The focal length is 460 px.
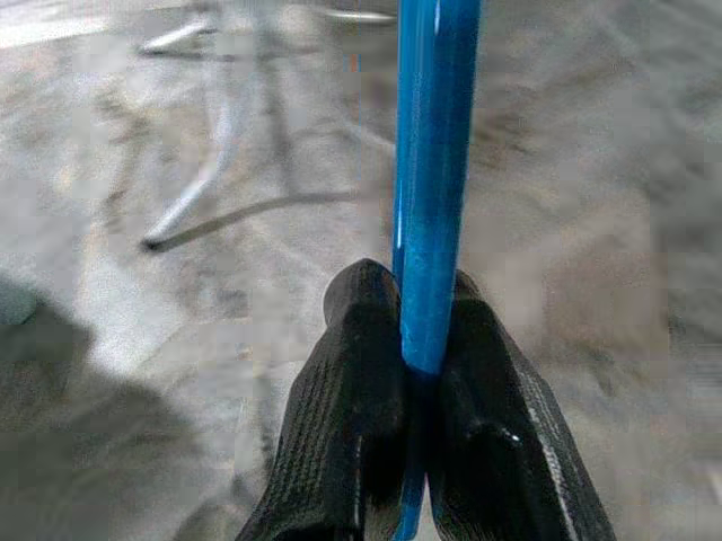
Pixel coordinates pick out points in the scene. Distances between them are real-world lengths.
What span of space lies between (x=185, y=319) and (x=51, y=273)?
0.281 metres

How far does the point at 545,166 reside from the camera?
906 millimetres

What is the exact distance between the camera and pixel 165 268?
829 millimetres

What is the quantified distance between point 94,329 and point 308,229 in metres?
0.411

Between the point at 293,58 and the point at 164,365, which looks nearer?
the point at 164,365

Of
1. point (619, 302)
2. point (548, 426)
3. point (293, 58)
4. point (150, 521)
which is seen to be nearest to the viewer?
point (548, 426)

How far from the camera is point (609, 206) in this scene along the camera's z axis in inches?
34.43

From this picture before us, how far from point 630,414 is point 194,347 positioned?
2.366 feet

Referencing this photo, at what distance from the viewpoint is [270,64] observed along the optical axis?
1.031 metres

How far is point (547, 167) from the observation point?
35.63 inches

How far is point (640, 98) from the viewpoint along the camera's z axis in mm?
968

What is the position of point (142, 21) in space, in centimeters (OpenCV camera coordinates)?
(-52.9, -59.8, 110.6)

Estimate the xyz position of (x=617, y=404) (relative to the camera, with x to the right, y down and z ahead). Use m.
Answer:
(0.418, 0.222, 0.739)

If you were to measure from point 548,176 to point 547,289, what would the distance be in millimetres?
236

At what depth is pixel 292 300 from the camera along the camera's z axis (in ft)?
2.621

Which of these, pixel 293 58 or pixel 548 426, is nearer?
pixel 548 426

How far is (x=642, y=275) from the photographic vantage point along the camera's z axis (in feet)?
2.729
